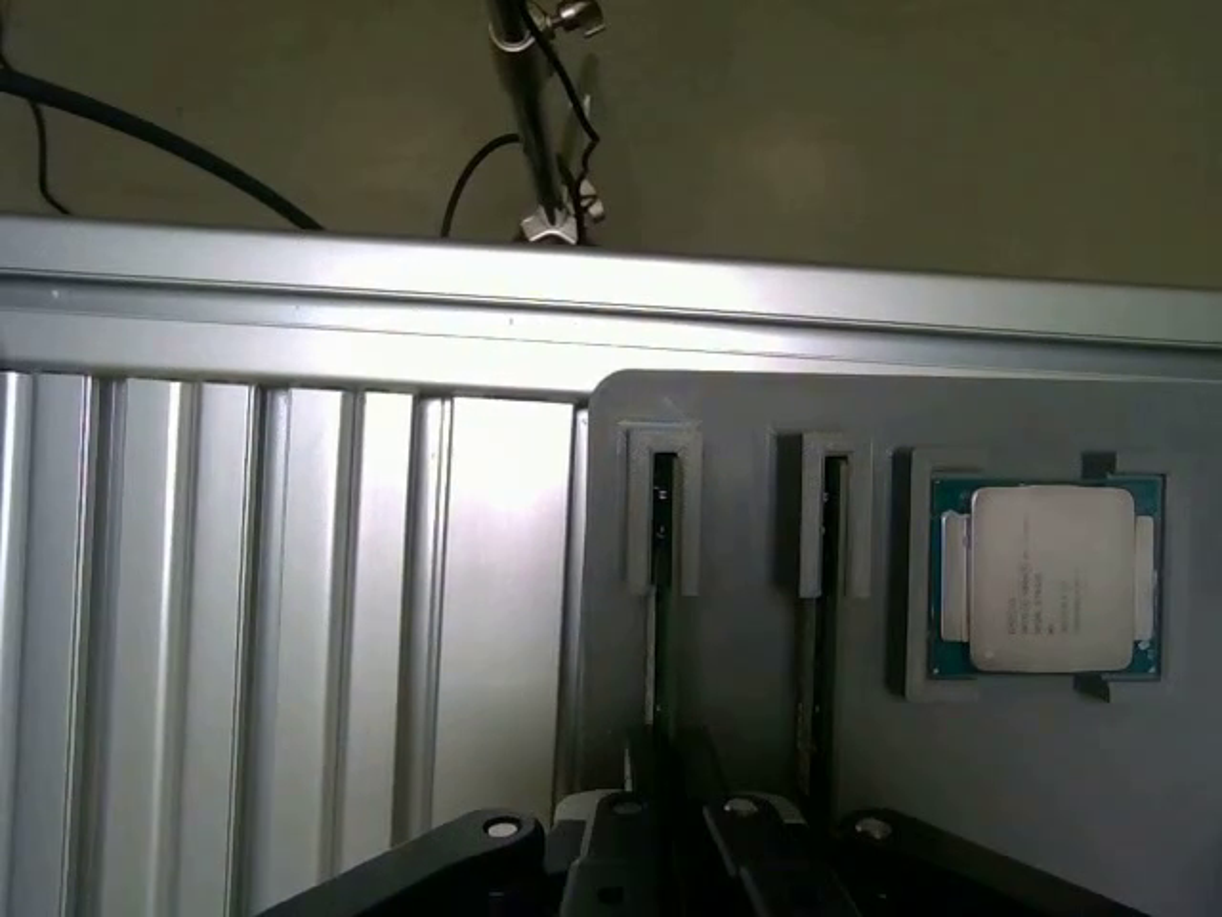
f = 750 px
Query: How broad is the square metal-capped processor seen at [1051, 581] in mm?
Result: The square metal-capped processor seen at [1051, 581]: about 37 millimeters.
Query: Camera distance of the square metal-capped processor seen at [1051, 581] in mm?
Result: I'd estimate 167 millimeters.
